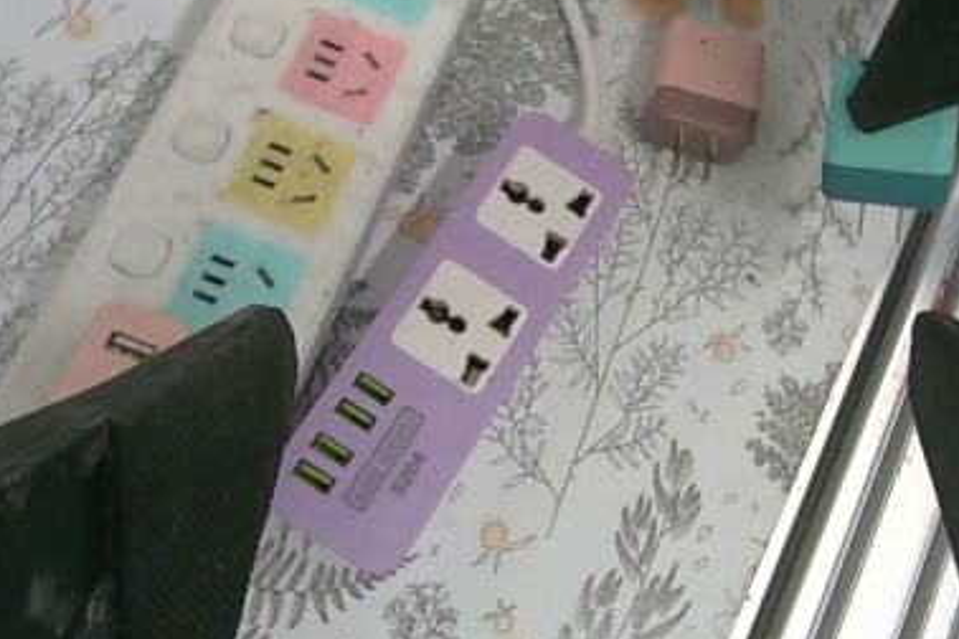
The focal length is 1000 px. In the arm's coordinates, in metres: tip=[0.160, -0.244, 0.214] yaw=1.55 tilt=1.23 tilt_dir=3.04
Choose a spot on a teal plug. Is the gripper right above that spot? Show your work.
Teal plug: pixel (899, 166)
Going straight down, the gripper lands at: (476, 462)
Error right in the picture ≈ 0.129 m
Error up in the picture ≈ 0.092 m
Picture right, in the arm's axes = (cos(yaw), sin(yaw)) = (cos(1.55), sin(1.55)) = (0.021, 1.000)
Picture up, in the arm's axes = (-sin(yaw), cos(yaw)) = (-1.000, 0.021)
Move = error right · picture right + error up · picture up = 0.129 · (0.021, 1.000) + 0.092 · (-1.000, 0.021) = (-0.089, 0.131) m
Goal = tip + move = (0.160, -0.244) + (-0.089, 0.131) = (0.071, -0.113) m
Distance to move = √((-0.089)² + 0.131²) = 0.158 m
Lined up (within 0.02 m)? 0.158 ≥ 0.02, so no
